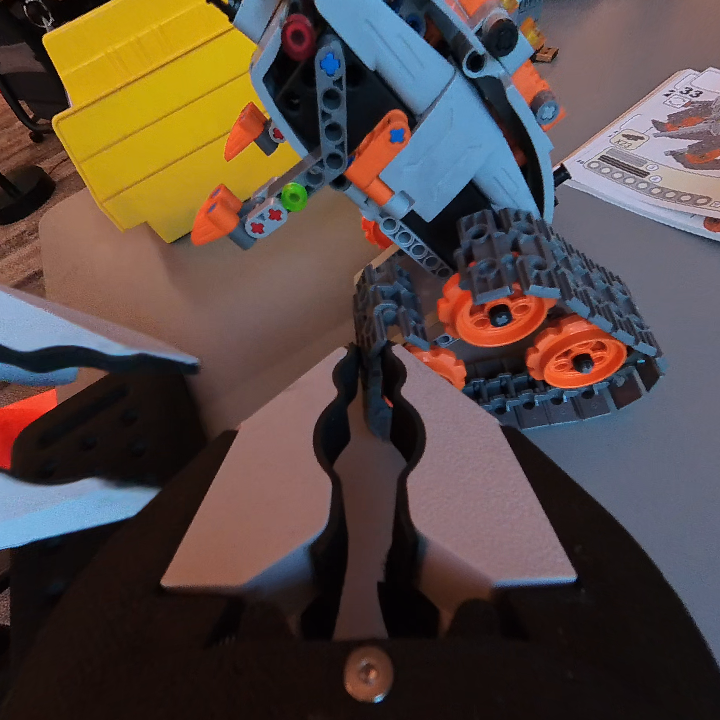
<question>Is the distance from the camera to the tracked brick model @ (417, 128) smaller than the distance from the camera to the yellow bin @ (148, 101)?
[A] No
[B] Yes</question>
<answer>[B] Yes</answer>
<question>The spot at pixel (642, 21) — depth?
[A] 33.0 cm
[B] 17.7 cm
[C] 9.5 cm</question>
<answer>[A] 33.0 cm</answer>
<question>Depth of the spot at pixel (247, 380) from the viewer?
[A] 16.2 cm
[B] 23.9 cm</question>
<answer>[B] 23.9 cm</answer>
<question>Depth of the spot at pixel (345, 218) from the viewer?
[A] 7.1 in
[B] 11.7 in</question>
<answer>[B] 11.7 in</answer>
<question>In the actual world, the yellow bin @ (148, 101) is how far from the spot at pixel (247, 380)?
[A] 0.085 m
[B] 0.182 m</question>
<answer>[B] 0.182 m</answer>
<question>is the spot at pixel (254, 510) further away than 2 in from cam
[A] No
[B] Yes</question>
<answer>[B] Yes</answer>
